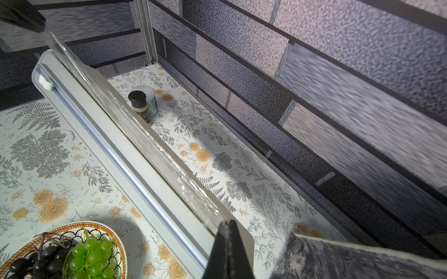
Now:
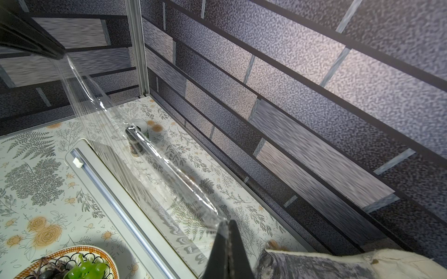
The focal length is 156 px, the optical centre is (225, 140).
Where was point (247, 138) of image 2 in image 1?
[272, 103]
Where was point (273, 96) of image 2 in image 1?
[313, 36]
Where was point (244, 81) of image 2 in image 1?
[271, 21]
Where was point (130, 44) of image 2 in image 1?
[131, 0]
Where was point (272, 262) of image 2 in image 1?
[302, 249]
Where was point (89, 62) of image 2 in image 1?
[87, 22]
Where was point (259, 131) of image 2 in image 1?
[288, 90]
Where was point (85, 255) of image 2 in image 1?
[91, 231]
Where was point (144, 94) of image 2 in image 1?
[152, 62]
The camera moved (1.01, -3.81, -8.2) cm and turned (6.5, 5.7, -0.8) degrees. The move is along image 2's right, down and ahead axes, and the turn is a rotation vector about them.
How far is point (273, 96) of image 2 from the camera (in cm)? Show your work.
Match in image 1: (313, 36)
Lens distortion: small, but non-square pixels can throw off triangulation
Depth ≈ 40.2 cm
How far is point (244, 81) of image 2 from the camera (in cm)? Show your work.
Match in image 1: (271, 21)
Lens distortion: small, but non-square pixels can throw off triangulation
Depth ≈ 43.6 cm
